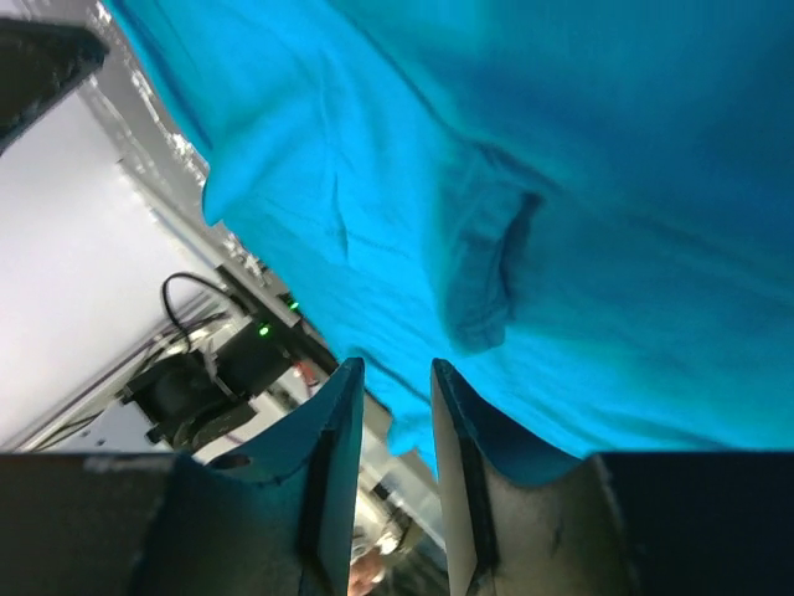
(1) Find the distance between the blue cloth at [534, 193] and the camera.
1. 8.4 inches
2. 4.0 inches
Solution: 2.
(2) Operator check: the blue cloth left or right of TCP?
1. left
2. right
Solution: 2.
